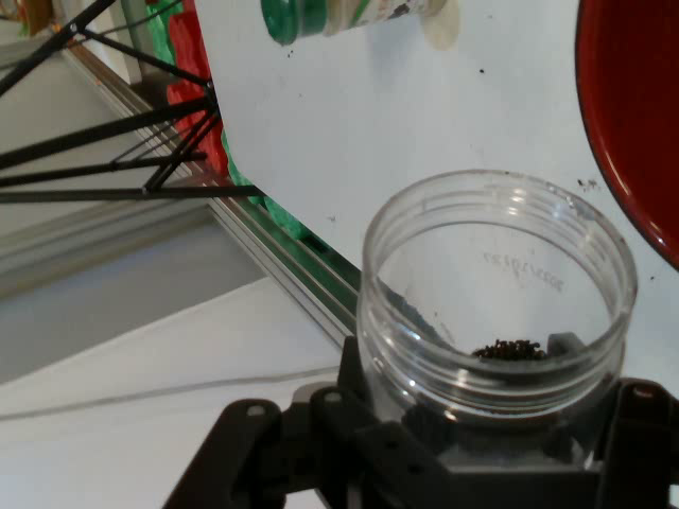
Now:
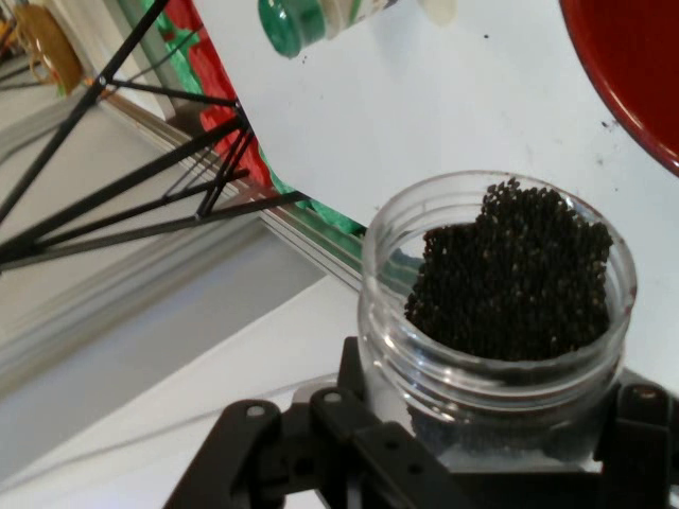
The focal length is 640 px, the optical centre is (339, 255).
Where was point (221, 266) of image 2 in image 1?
[158, 245]
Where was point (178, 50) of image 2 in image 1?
[159, 15]
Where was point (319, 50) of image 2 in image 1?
[310, 47]
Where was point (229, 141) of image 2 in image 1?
[192, 120]
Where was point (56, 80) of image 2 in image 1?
[23, 18]
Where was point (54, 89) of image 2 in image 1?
[18, 27]
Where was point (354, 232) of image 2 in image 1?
[302, 239]
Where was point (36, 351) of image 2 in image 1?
out of view
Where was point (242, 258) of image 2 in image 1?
[182, 241]
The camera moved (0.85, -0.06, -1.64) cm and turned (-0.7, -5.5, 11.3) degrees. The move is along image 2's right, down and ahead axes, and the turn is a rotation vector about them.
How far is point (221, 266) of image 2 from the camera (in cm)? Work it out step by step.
Same point in image 1: (158, 245)
Lens distortion: small
Without the rotation = (158, 245) rotated by (0.7, 5.5, -11.3) degrees = (223, 266)
Disparity in x = 223 - 221 = 2 px, too small to triangulate
Depth by eye ≈ 118.1 cm
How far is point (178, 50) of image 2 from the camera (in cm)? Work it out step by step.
Same point in image 1: (159, 15)
Lens distortion: small
Without the rotation = (159, 15) rotated by (0.7, 5.5, -11.3) degrees = (180, 45)
Disparity in y = 45 - 50 = -5 px, too small to triangulate
Depth by eye ≈ 121.6 cm
